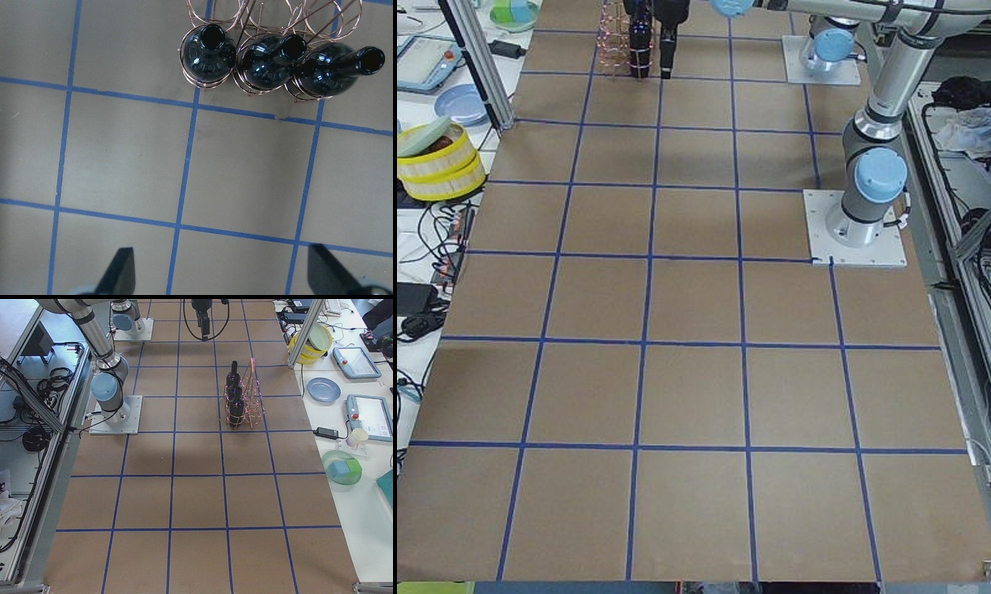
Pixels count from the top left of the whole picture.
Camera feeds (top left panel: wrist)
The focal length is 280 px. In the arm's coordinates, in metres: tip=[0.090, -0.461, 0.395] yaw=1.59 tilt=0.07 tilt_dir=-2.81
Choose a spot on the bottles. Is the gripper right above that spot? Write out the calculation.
Bottles: pixel (270, 58)
Going straight down, the gripper lands at: (209, 171)
Error right in the image ≈ 0.075 m
Error up in the image ≈ 0.161 m
Image right, in the arm's axes = (cos(yaw), sin(yaw)) = (cos(1.59), sin(1.59)) = (-0.019, 1.000)
Image up, in the arm's axes = (-sin(yaw), cos(yaw)) = (-1.000, -0.019)
Move = error right × image right + error up × image up = 0.075 × (-0.019, 1.000) + 0.161 × (-1.000, -0.019) = (-0.162, 0.072) m
New position = tip + move = (0.090, -0.461) + (-0.162, 0.072) = (-0.072, -0.389) m
Distance to move = √((-0.162)² + 0.072²) = 0.177 m
Lined up (within 0.02 m)? 0.177 ≥ 0.02, so no
